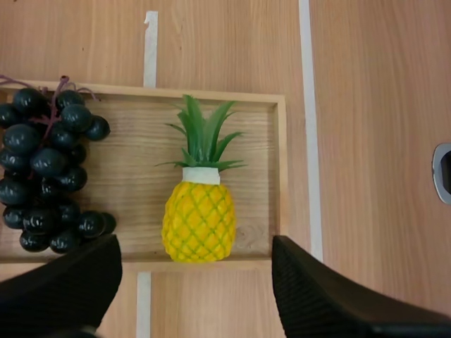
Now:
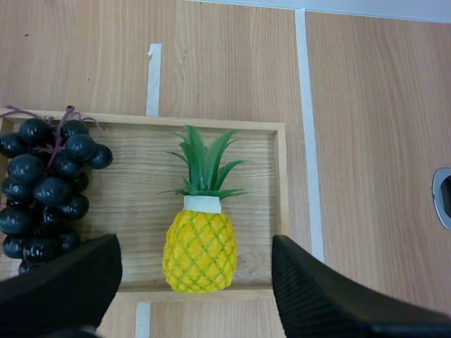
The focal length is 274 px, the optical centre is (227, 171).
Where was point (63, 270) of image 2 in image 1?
on the gripper
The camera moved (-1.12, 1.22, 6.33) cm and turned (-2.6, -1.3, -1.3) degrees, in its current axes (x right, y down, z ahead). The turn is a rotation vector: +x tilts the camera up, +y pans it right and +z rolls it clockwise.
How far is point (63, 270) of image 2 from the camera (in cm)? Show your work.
Match in image 1: it moves with the camera, so can't triangulate
Depth by eye ≈ 7.8 cm
